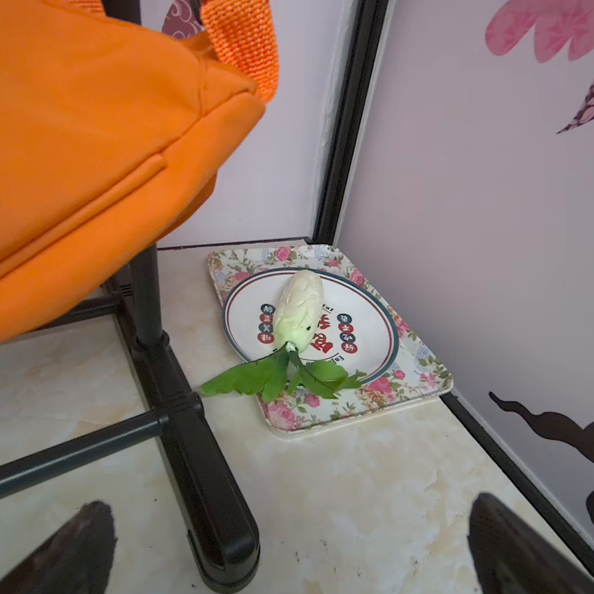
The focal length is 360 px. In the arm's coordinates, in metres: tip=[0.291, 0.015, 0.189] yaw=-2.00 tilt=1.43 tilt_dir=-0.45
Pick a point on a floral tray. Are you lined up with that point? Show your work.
Floral tray: at (291, 415)
Where the gripper would land if it went straight down: below the image
Error right in the image ≈ 0.016 m
Error up in the image ≈ 0.178 m
Image right, in the arm's axes = (cos(yaw), sin(yaw)) = (cos(-2.00), sin(-2.00)) = (-0.416, -0.909)
Image up, in the arm's axes = (-sin(yaw), cos(yaw)) = (0.909, -0.416)
Move = error right * image right + error up * image up = 0.016 * (-0.416, -0.909) + 0.178 * (0.909, -0.416) = (0.155, -0.089) m
New position = tip + move = (0.291, 0.015) + (0.155, -0.089) = (0.446, -0.074) m
Distance to move = sqrt(0.155^2 + (-0.089)^2) = 0.179 m
Lined up (within 0.02 m)? 0.179 >= 0.02, so no
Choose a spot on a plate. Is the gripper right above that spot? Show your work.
Plate: at (370, 337)
Where the gripper would land if it went straight down: below the image
Error right in the image ≈ 0.112 m
Error up in the image ≈ 0.300 m
Image right, in the arm's axes = (cos(yaw), sin(yaw)) = (cos(-2.00), sin(-2.00)) = (-0.416, -0.909)
Image up, in the arm's axes = (-sin(yaw), cos(yaw)) = (0.909, -0.416)
Move = error right * image right + error up * image up = 0.112 * (-0.416, -0.909) + 0.300 * (0.909, -0.416) = (0.226, -0.227) m
New position = tip + move = (0.291, 0.015) + (0.226, -0.227) = (0.517, -0.212) m
Distance to move = sqrt(0.226^2 + (-0.227)^2) = 0.320 m
Lined up (within 0.02 m)? 0.320 >= 0.02, so no
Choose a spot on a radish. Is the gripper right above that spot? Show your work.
Radish: at (299, 309)
Where the gripper would land if it went straight down: below the image
Error right in the image ≈ 0.020 m
Error up in the image ≈ 0.279 m
Image right, in the arm's axes = (cos(yaw), sin(yaw)) = (cos(-2.00), sin(-2.00)) = (-0.416, -0.909)
Image up, in the arm's axes = (-sin(yaw), cos(yaw)) = (0.909, -0.416)
Move = error right * image right + error up * image up = 0.020 * (-0.416, -0.909) + 0.279 * (0.909, -0.416) = (0.245, -0.134) m
New position = tip + move = (0.291, 0.015) + (0.245, -0.134) = (0.536, -0.119) m
Distance to move = sqrt(0.245^2 + (-0.134)^2) = 0.279 m
Lined up (within 0.02 m)? 0.279 >= 0.02, so no
